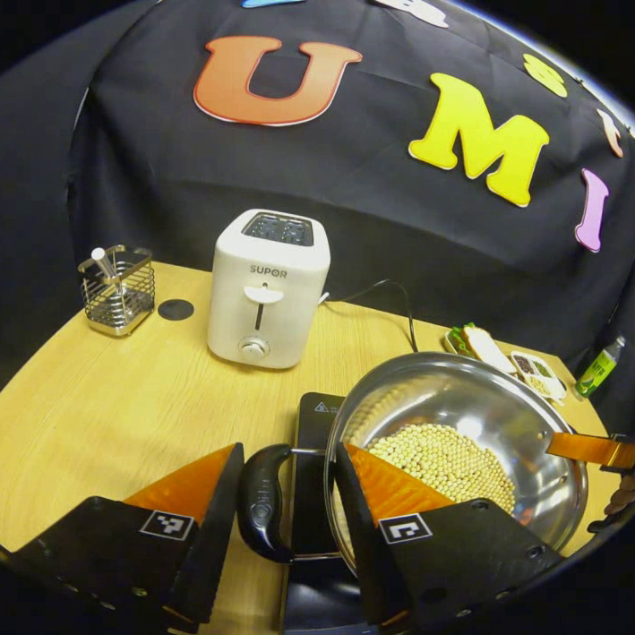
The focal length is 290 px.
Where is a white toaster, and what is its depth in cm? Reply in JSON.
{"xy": [273, 256], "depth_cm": 24.9}
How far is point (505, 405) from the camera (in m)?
0.225
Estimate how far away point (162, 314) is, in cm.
36.5
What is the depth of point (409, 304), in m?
0.618
